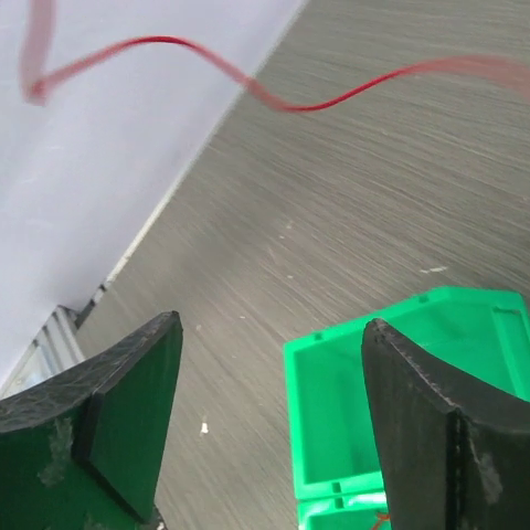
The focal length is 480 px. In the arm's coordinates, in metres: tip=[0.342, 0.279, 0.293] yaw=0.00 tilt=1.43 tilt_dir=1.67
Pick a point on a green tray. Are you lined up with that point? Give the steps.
Green tray: pixel (468, 325)
Spot straight below the gripper: (488, 453)
Gap right in the picture ≈ 0.012 m (measured parallel to the ground, though from here the point appears left of the landing spot)
Gap up in the picture ≈ 0.088 m
Picture right, in the arm's axes = (cos(yaw), sin(yaw)) = (cos(0.00), sin(0.00)) = (1.000, 0.000)
Picture up, in the arm's axes = (-sin(yaw), cos(yaw)) = (0.000, 1.000)
Move = gap right × picture right + gap up × picture up = 0.012 × (1.000, 0.000) + 0.088 × (0.000, 1.000) = (0.012, 0.088) m
New position = tip + move = (0.342, 0.279) + (0.012, 0.088) = (0.354, 0.367) m
Length of the move = √(0.012² + 0.088²) = 0.089 m
Lined up (within 0.02 m)? 0.089 ≥ 0.02, so no
